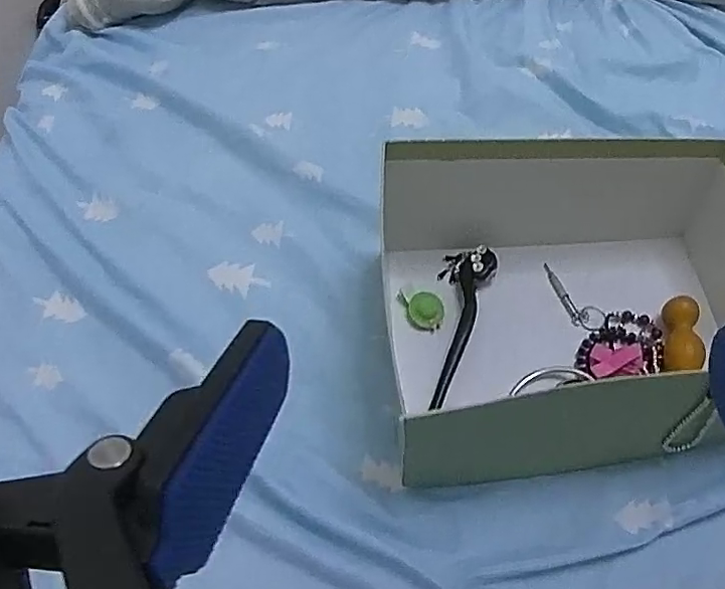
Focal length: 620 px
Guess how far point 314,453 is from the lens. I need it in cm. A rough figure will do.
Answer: 36 cm
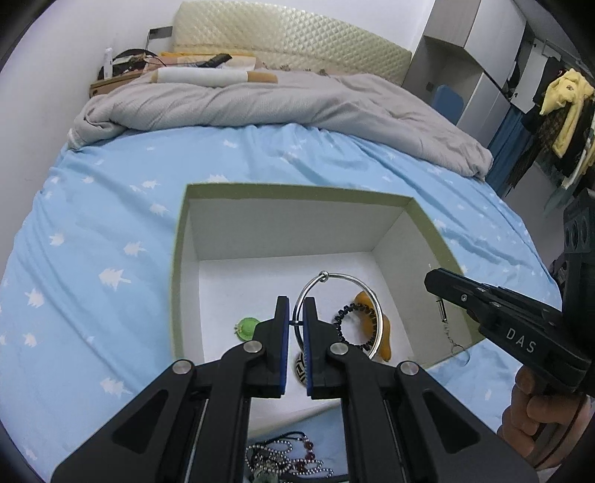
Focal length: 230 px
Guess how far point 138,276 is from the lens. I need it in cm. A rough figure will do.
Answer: 21 cm
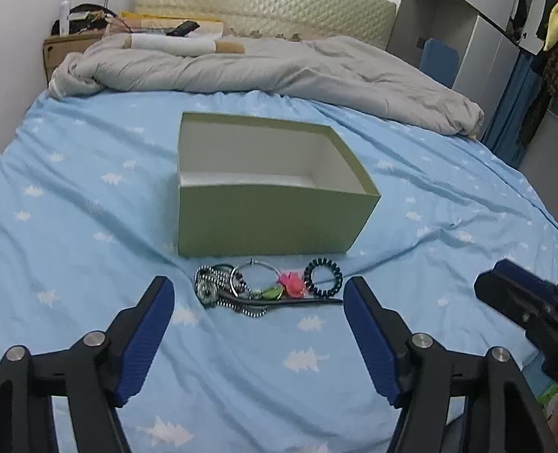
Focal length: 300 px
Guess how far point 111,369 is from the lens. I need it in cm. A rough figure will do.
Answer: 6 cm
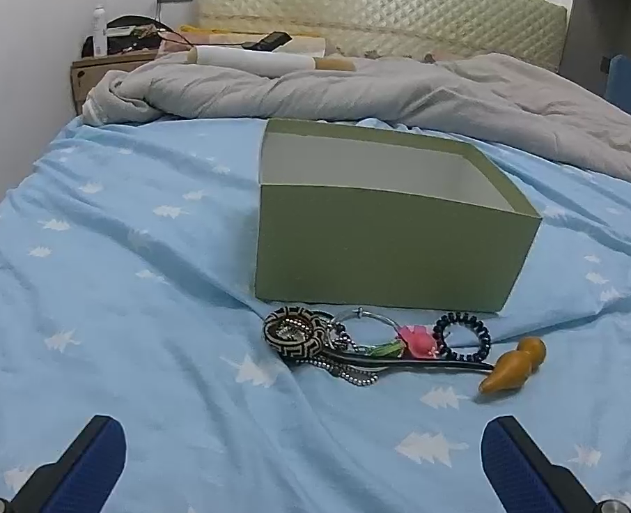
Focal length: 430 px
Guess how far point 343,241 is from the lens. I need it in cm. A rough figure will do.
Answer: 34 cm
